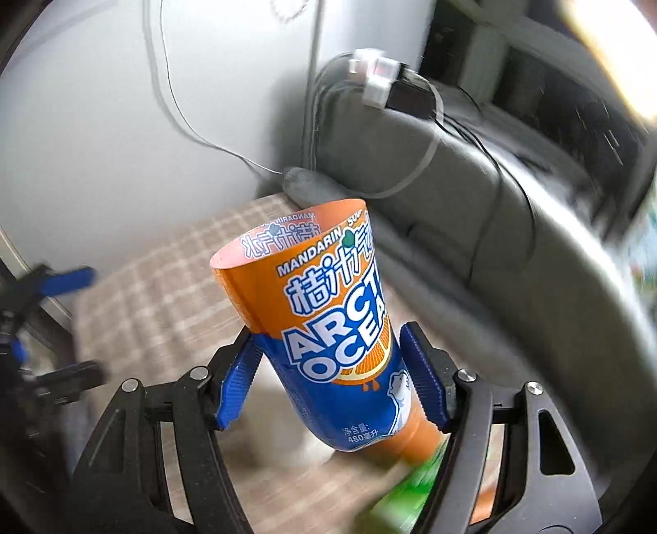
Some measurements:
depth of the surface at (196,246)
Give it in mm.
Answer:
About 330 mm
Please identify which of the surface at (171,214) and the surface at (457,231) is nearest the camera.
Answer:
The surface at (457,231)
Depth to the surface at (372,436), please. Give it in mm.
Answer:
About 95 mm
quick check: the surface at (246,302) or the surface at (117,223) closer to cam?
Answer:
The surface at (246,302)
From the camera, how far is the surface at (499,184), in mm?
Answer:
About 202 mm
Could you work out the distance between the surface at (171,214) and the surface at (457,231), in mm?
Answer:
About 431 mm
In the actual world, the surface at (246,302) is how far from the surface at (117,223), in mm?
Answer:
About 395 mm
